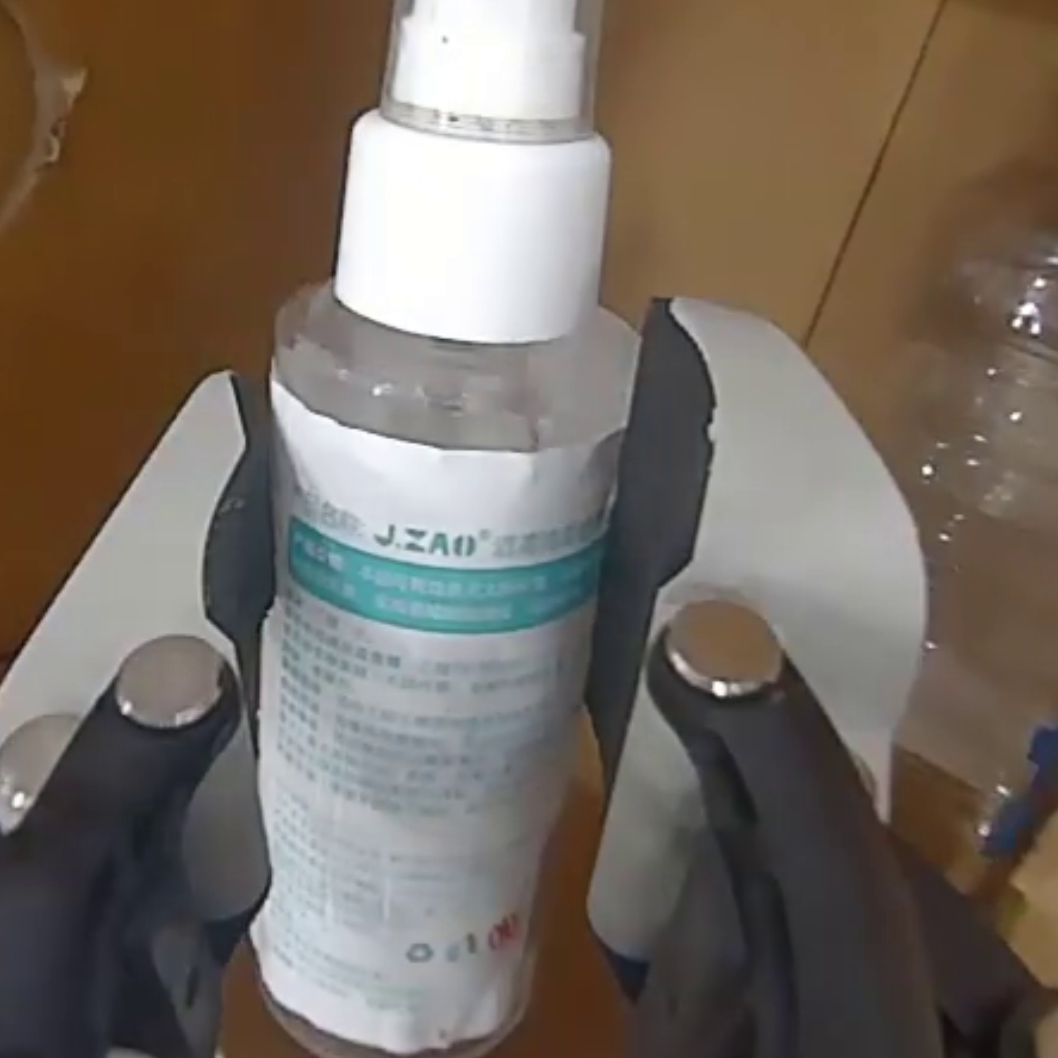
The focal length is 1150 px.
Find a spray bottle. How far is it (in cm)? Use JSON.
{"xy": [453, 382], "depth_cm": 11.2}
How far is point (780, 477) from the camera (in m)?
0.09
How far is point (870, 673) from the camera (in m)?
0.08
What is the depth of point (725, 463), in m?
0.09
